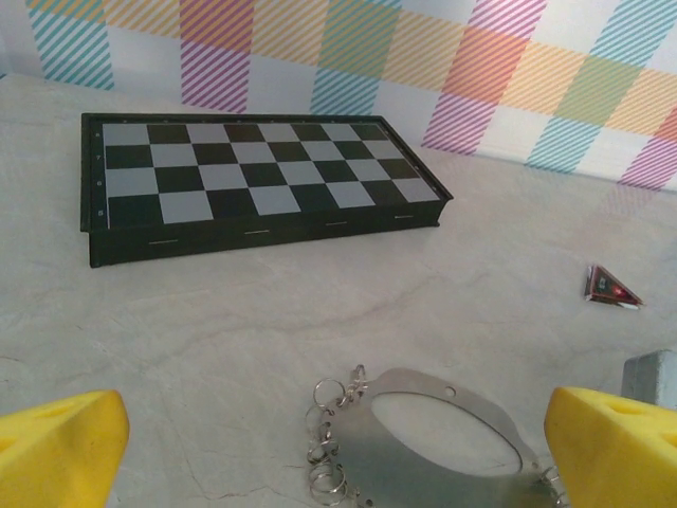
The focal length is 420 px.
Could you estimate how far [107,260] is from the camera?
0.34m

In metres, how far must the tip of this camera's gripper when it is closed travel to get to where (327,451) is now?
0.20

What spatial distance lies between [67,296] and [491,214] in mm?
464

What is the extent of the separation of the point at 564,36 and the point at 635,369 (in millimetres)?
496

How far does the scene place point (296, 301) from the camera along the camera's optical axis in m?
0.36

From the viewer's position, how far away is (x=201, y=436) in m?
0.27

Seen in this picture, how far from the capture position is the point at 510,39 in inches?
20.95

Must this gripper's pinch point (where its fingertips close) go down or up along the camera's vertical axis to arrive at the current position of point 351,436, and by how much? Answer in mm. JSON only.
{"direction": "down", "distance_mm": 90}

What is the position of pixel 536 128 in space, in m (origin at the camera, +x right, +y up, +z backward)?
(0.306, 0.190, -0.618)

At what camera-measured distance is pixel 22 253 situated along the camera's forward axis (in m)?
0.34

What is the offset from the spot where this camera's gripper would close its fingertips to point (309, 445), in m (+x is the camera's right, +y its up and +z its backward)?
(-0.016, -0.091, -0.182)

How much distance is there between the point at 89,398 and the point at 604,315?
1.584 feet

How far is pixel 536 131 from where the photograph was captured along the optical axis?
620mm

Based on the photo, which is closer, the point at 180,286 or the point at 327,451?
the point at 327,451

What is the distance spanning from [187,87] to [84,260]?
0.32 m

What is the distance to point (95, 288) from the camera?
0.33 metres

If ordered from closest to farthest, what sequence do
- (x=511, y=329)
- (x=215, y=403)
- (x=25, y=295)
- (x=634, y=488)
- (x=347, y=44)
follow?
(x=634, y=488) → (x=215, y=403) → (x=25, y=295) → (x=511, y=329) → (x=347, y=44)

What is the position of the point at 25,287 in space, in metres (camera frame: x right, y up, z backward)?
(-0.234, -0.024, -0.314)

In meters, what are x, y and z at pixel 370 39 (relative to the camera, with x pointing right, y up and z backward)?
(0.049, 0.275, -0.527)

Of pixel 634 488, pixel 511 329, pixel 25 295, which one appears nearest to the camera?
pixel 634 488

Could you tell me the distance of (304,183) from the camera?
1.362 ft

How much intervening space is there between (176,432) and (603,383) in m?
0.36

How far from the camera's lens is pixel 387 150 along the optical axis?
0.50 metres

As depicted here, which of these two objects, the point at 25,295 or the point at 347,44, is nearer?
the point at 25,295

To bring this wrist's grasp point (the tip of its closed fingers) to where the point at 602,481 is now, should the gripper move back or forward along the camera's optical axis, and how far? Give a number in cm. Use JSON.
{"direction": "back", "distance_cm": 1.7}

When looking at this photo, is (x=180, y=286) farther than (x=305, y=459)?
Yes

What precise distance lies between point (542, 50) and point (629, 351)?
1.285ft
